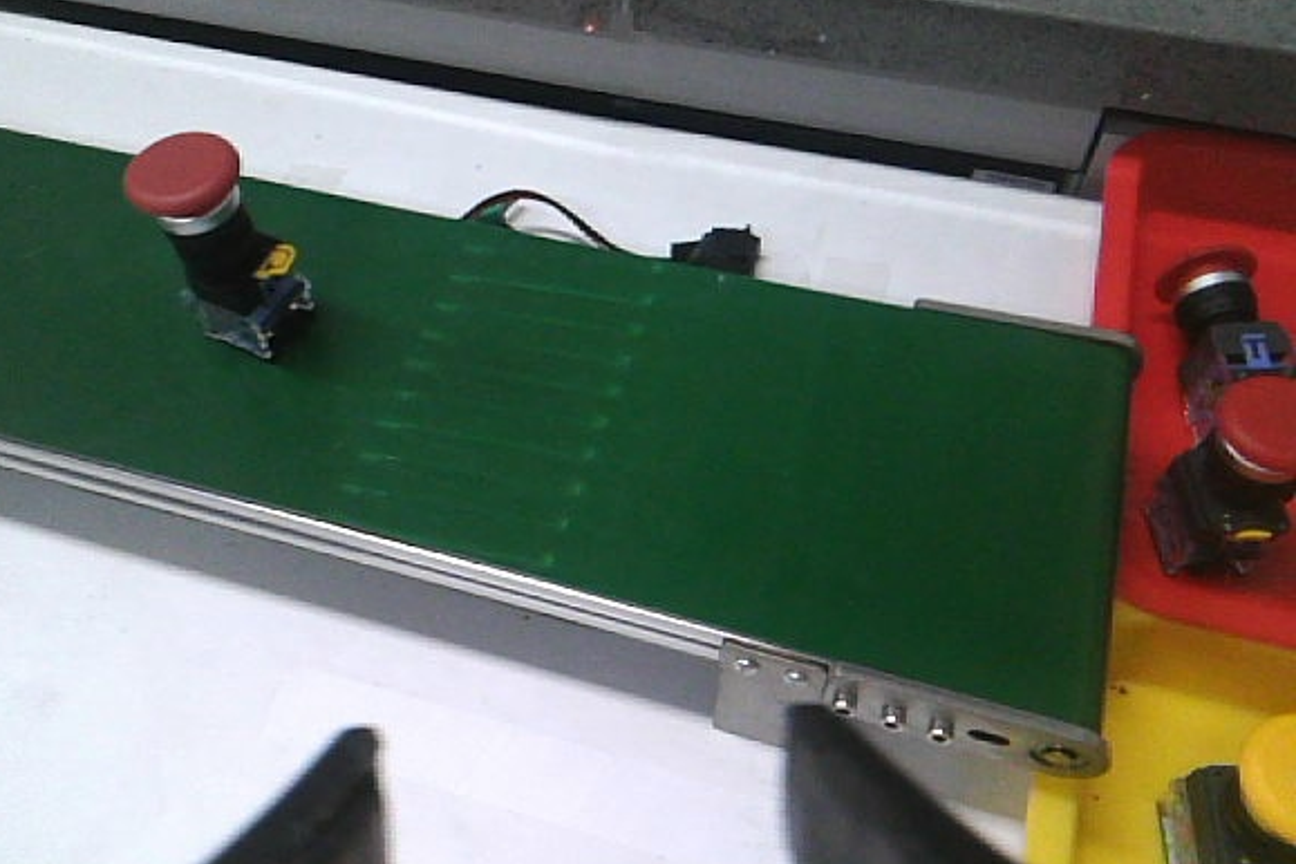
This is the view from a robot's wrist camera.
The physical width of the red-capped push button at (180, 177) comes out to 4 centimetres.
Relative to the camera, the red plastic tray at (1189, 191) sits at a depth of 50 centimetres.
